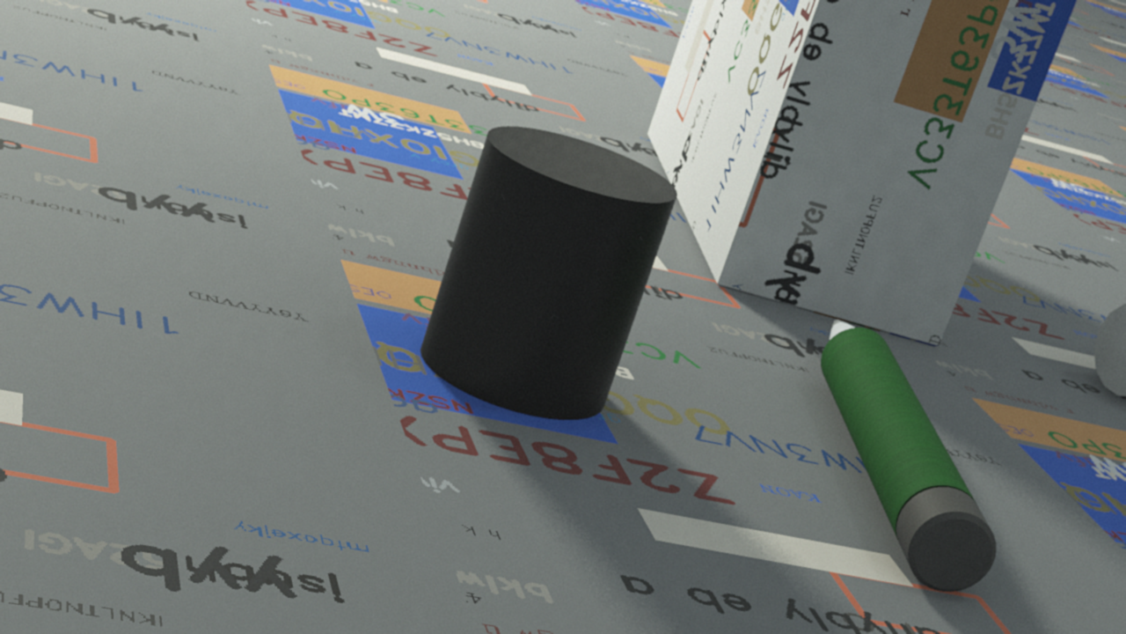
> Could you check which is nearer to the camera, the cylinder at (546, 273) or point (816, 363)? Answer in a sentence.
Of the cylinder at (546, 273) and point (816, 363), the lower depth value goes to the cylinder at (546, 273).
> how far the marker at (907, 462) from the cylinder at (546, 273)
Answer in a sentence.
From the marker at (907, 462) to the cylinder at (546, 273) it is 3 inches.
> Estimate the depth separation of point (931, 289) relative to the marker at (907, 462). Answer in a sentence.
Point (931, 289) is more remote from the camera than the marker at (907, 462) by 5 inches.
> Going by depth from the camera, is point (948, 264) the nearer one relative to point (902, 374)? (Y/N)
N.
> Looking at this photo, is point (851, 284) or point (581, 194) farther from where the picture was taken? Answer in a sentence.
Comparing point (851, 284) with point (581, 194), the object at greater depth is point (851, 284).
> So how far is point (851, 284) from point (581, 194)? Answer in a sentence.
Between point (851, 284) and point (581, 194), the distance is 6 inches.
> Estimate depth: point (115, 291). Answer in a sentence.
The camera sees point (115, 291) at a depth of 15 inches.
